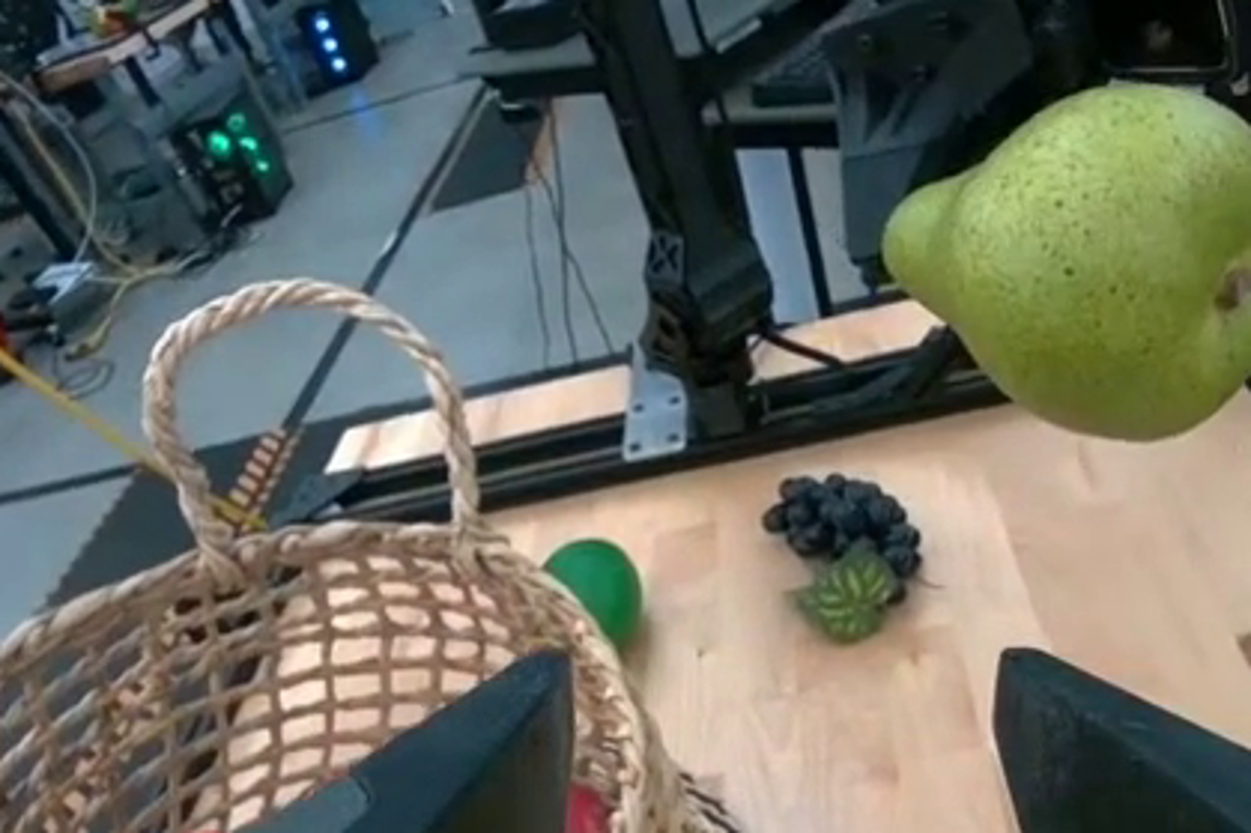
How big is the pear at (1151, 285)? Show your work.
Real span ≈ 7.2 cm
Edges: (1010, 135), (1241, 381)
Span in pixels = √((1241 - 1010)² + (381 - 135)²) = 337 px
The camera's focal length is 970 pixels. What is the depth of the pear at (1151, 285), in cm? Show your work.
Depth = focal length × real span / span in pixels = 970 × 7.2 / 337 = 20.7 cm
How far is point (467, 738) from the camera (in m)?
0.082
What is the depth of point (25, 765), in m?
0.409
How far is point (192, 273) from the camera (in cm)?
423.8
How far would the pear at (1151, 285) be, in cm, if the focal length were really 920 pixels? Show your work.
Depth = focal length × real span / span in pixels = 920 × 7.2 / 337 = 19.7 cm
